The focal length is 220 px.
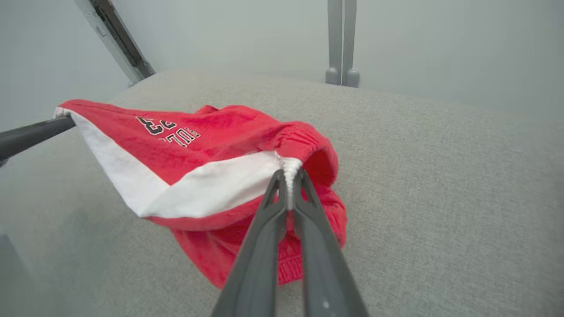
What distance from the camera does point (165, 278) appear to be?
21.4 cm

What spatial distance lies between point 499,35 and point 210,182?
2.227 ft

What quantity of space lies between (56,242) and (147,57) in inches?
43.63

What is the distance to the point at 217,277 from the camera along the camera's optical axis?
7.56 inches

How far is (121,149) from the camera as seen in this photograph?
21.1 cm

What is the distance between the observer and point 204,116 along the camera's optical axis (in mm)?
308

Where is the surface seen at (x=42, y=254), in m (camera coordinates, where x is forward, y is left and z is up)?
(0.270, 0.320, -0.129)

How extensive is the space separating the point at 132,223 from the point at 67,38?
850 mm

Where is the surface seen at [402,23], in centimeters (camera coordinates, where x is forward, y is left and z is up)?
(52.6, -30.0, 33.6)

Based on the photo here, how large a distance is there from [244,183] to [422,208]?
184 mm

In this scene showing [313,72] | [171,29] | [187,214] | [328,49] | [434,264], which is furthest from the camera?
[171,29]

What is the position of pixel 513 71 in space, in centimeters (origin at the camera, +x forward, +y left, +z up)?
(48.5, -55.2, 20.5)

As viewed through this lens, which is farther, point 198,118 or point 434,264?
point 198,118

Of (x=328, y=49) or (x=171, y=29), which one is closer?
(x=328, y=49)

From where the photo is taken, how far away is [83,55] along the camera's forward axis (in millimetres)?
746

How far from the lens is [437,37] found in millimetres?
513

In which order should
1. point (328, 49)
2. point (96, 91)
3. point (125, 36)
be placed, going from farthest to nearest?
point (125, 36)
point (96, 91)
point (328, 49)

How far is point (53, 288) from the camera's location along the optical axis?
0.239 metres

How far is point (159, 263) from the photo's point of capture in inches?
8.80

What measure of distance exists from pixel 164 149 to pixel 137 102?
329mm

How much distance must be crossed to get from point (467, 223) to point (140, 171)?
312 millimetres

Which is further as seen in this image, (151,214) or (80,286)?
(80,286)

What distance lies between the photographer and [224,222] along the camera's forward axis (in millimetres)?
137
